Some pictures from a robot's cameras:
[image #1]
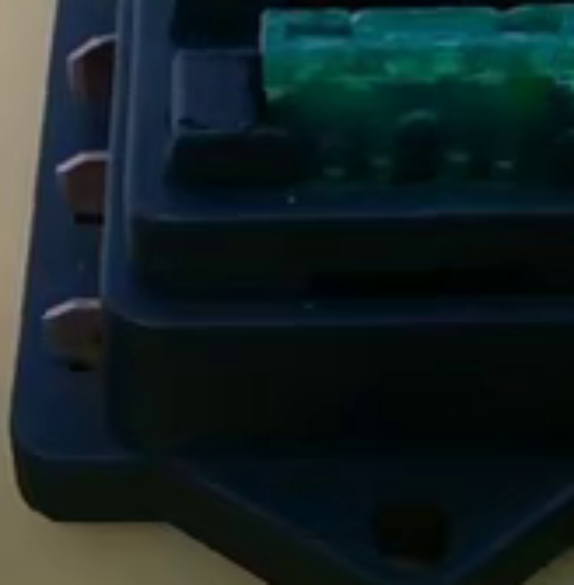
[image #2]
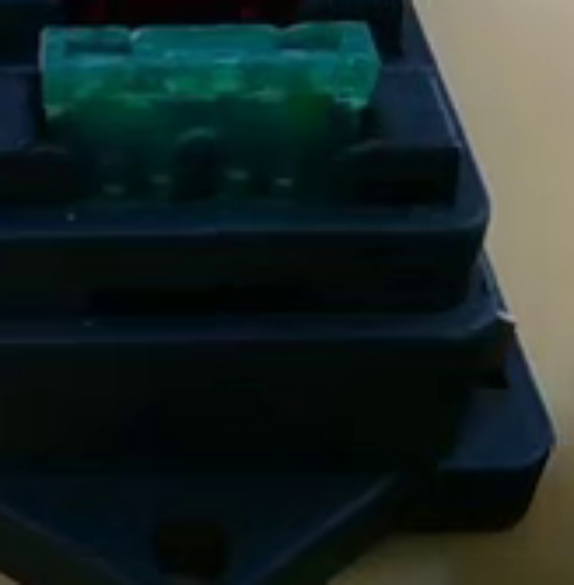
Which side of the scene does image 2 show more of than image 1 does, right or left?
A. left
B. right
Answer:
B.
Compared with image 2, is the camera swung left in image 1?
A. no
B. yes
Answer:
B.
